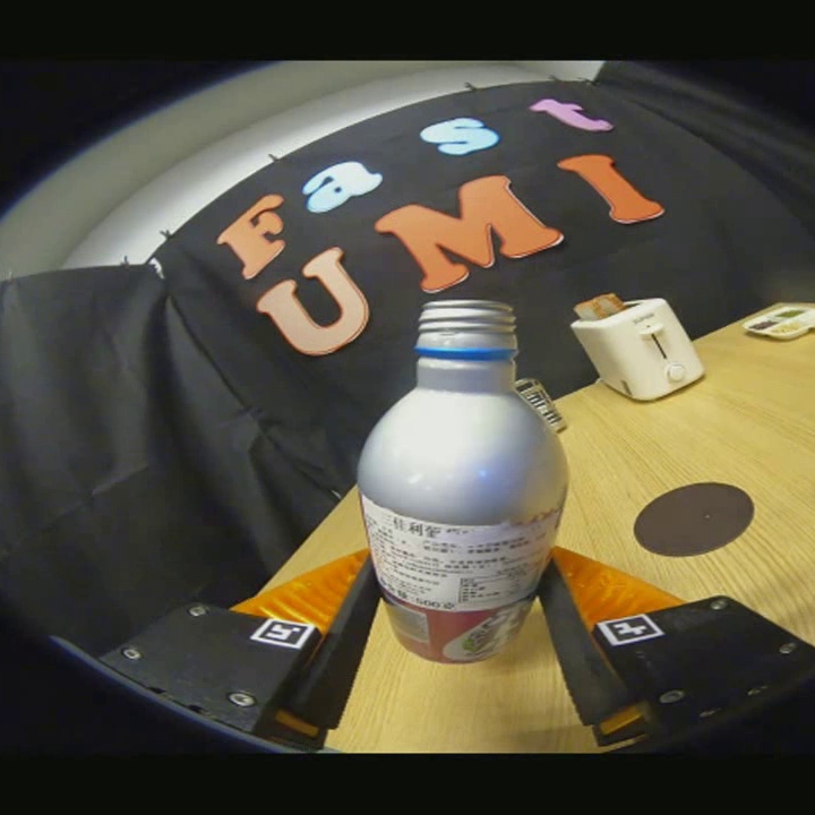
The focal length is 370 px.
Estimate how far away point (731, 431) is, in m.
0.319
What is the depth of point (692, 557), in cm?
21.8
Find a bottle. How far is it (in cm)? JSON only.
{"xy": [462, 497], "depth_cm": 9.2}
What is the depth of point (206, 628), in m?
0.066
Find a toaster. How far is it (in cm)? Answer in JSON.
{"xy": [642, 345], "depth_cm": 46.5}
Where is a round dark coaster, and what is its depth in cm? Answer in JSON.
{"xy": [694, 518], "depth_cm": 25.1}
